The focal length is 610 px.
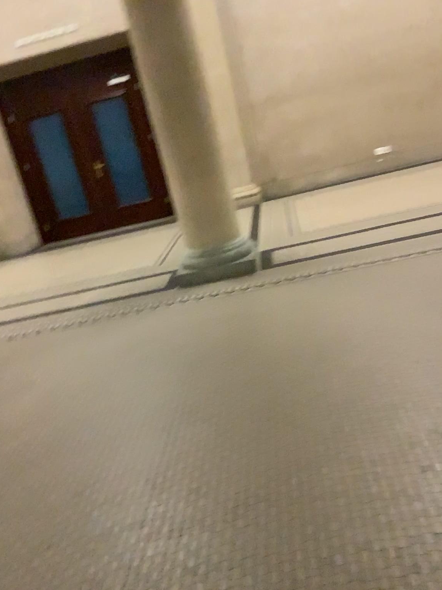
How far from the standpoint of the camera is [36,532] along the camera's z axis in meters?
2.40

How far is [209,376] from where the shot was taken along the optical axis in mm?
3455

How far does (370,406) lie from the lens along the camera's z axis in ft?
8.84

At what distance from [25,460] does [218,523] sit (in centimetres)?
127

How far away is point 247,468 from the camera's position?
8.09ft

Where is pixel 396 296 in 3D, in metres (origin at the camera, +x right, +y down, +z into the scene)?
(1.11, 0.01, 3.89)

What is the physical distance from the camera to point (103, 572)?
2075 millimetres

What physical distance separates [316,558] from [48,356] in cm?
310

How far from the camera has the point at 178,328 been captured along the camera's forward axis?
4.42m

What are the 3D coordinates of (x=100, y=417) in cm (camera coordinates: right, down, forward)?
(-65, 66, 328)

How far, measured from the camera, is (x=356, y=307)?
3.89 metres

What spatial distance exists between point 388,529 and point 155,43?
4214 mm

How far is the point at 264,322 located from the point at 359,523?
7.12 feet

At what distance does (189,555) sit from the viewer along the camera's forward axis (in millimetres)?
2051

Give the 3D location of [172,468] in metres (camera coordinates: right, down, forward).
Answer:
(-0.21, 0.74, 2.61)

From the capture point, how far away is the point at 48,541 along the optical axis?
2.33 metres

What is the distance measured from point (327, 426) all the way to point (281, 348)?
1000mm
